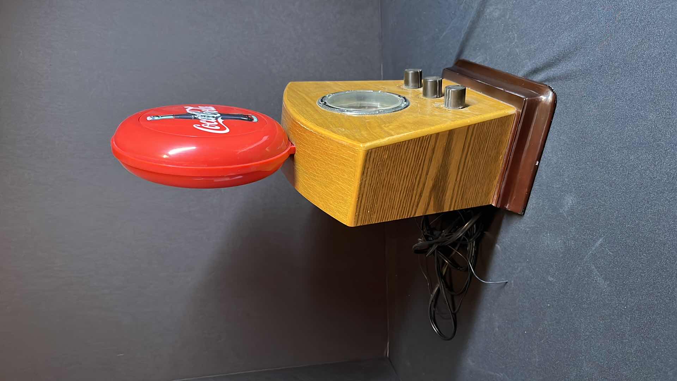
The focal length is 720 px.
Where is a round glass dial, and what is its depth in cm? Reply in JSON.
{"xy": [363, 102], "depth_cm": 62.0}
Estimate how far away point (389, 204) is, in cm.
51.8
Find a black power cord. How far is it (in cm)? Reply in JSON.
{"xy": [449, 261], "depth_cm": 66.8}
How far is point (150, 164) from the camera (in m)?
0.53
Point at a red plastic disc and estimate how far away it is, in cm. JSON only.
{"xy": [201, 145], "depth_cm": 52.8}
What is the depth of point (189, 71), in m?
0.85
